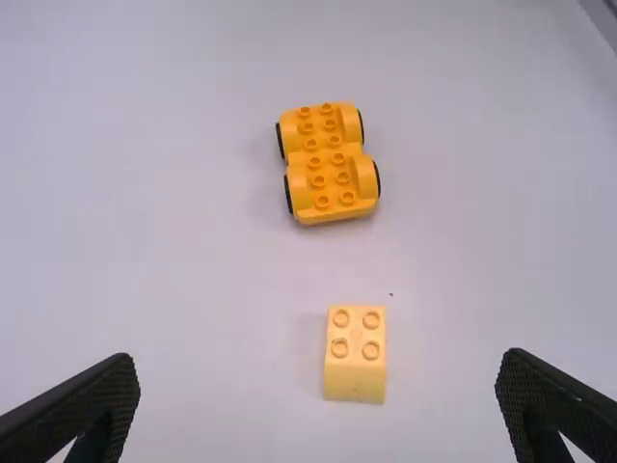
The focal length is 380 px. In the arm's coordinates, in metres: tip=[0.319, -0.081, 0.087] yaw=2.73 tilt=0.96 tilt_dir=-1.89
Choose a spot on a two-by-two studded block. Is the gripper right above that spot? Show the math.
Two-by-two studded block: at (355, 370)
Where the gripper would land: (347, 408)
Gap right in the image ~ 0.006 m
Gap up in the image ~ 0.017 m
Image right, in the arm's axes = (cos(yaw), sin(yaw)) = (cos(2.73), sin(2.73)) = (-0.916, 0.400)
Image up, in the arm's axes = (-sin(yaw), cos(yaw)) = (-0.400, -0.916)
Move = gap right * image right + gap up * image up = 0.006 * (-0.916, 0.400) + 0.017 * (-0.400, -0.916) = (-0.012, -0.013) m
New position = tip + move = (0.319, -0.081) + (-0.012, -0.013) = (0.307, -0.094) m
Length of the move = sqrt((-0.012)**2 + (-0.013)**2) = 0.018 m
Lined up (within 0.02 m)? 0.018 < 0.02, so yes
